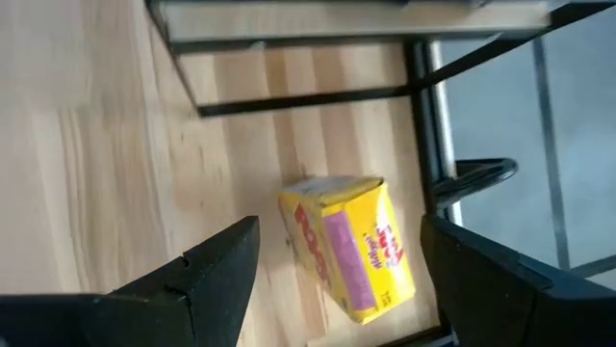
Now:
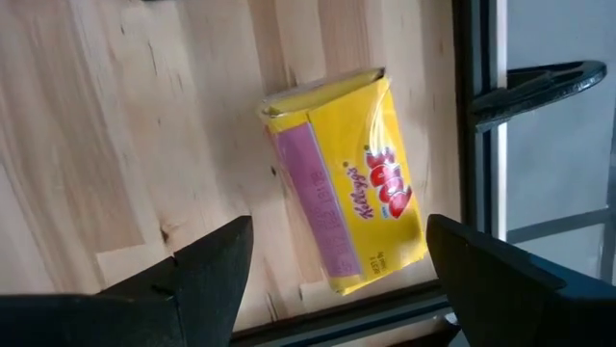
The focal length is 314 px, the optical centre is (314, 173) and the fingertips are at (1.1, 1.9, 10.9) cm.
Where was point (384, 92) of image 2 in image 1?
[384, 191]
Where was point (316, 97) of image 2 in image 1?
[345, 195]
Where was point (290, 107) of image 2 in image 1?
[331, 201]
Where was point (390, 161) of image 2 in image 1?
[389, 232]
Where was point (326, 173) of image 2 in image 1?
[353, 241]
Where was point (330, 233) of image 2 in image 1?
[356, 279]
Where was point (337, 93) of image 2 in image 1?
[358, 193]
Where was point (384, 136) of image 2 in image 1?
[386, 217]
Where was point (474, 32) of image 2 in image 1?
[430, 141]
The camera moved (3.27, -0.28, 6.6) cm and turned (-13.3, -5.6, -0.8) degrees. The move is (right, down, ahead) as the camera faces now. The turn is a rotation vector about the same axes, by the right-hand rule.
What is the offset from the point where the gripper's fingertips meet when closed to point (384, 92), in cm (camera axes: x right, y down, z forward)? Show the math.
In image 1: (384, 191)
Lens distortion: small
With the camera's turn undone = (384, 191) rotated by (13.3, 5.6, 0.8) degrees = (419, 118)
Shift in x = 419 - 384 = 35 px
Pixels from centre = 419 - 314 = 105 px
Depth = (focal length * move right - pixels from centre * move ahead) / shift = (314 * 3.27 - 105 * 6.6) / 35 = (1026.78 - 693) / 35 = 333.78 / 35 = 9.5 cm
Right of the camera = (x - centre x) * depth / focal length = (384 - 314) * 9.5 / 314 = 2.1 cm
Down from the camera = (y - centre y) * depth / focal length = (92 - 173) * 9.5 / 314 = -2.5 cm
Offset = (right, down, depth) - fingertips = (2.1, -2.5, 9.5) - (1.1, 1.9, 10.9) = (1.0, -4.4, -1.4) cm
Would closing now pinch that exact spot? no
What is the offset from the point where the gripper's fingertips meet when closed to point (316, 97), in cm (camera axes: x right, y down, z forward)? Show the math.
In image 1: (345, 195)
Lens distortion: small
With the camera's turn undone = (345, 195) rotated by (13.3, 5.6, 0.8) degrees = (377, 122)
Shift in x = 377 - 316 = 61 px
Pixels from centre = 377 - 314 = 63 px
Depth = (focal length * move right - pixels from centre * move ahead) / shift = (314 * 3.27 - 63 * 6.6) / 61 = (1026.78 - 415.8) / 61 = 610.98 / 61 = 10.0 cm
Right of the camera = (x - centre x) * depth / focal length = (316 - 314) * 10.0 / 314 = 0.1 cm
Down from the camera = (y - centre y) * depth / focal length = (97 - 173) * 10.0 / 314 = -2.4 cm
Offset = (right, down, depth) - fingertips = (0.1, -2.4, 10.0) - (1.1, 1.9, 10.9) = (-1.0, -4.3, -0.9) cm
Would closing now pinch that exact spot? no
